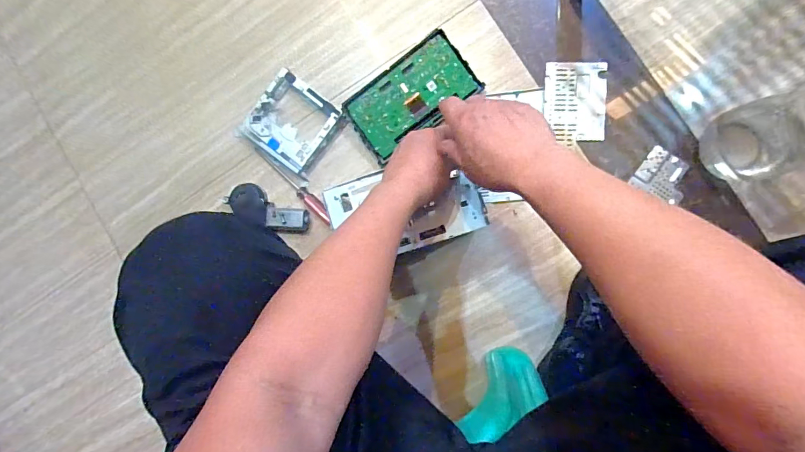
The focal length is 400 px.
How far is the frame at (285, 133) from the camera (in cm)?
71.1
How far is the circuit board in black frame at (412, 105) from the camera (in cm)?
67.1
